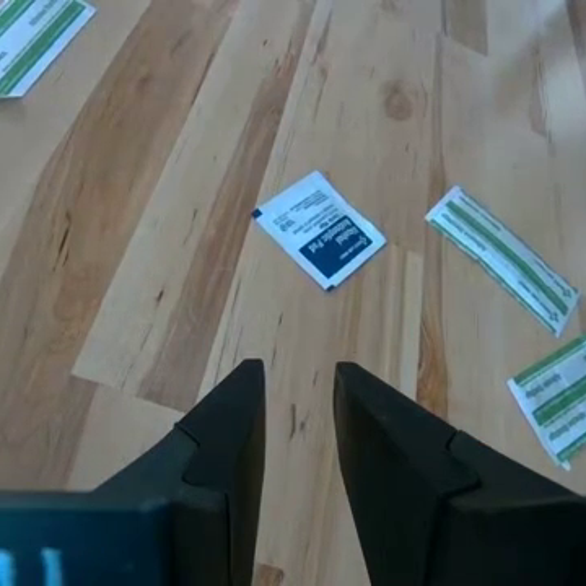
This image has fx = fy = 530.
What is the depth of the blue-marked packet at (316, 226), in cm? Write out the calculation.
Real span ≈ 5.1 cm
Endpoints: (282, 192), (358, 268)
Apparent span = √((358 - 282)² + (268 - 192)²) = 107 px
Depth = focal length · real span / apparent span = 530 · 5.1 / 107 = 25.3 cm
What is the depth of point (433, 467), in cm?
6.4
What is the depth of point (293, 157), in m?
0.27
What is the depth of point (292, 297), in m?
0.22
